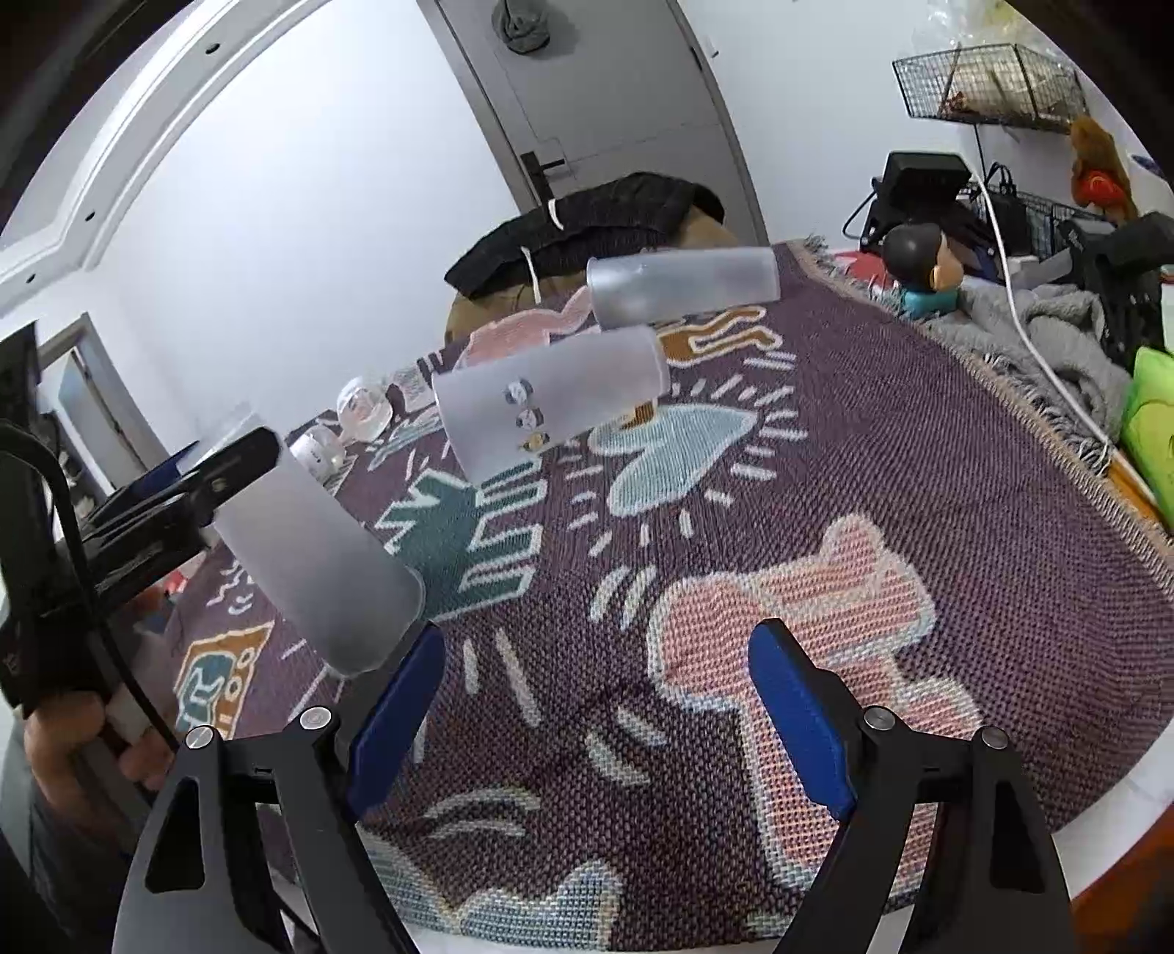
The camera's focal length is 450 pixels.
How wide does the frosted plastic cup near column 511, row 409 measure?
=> I'd say 6.5 centimeters.
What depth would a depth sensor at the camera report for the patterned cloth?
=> Its depth is about 14.0 centimeters.
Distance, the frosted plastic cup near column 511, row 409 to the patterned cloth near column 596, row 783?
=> roughly 21.5 centimeters
